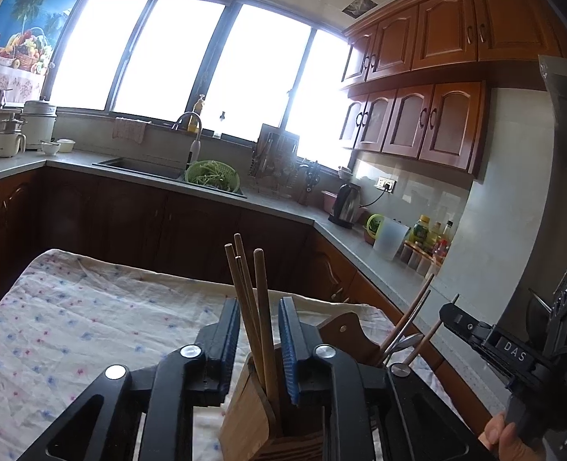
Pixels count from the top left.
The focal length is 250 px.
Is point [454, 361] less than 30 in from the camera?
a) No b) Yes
b
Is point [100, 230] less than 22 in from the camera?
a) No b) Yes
a
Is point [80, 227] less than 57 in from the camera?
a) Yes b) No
a
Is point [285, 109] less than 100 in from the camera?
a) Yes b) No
a
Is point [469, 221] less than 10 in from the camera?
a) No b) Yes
a
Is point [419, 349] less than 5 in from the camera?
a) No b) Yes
a
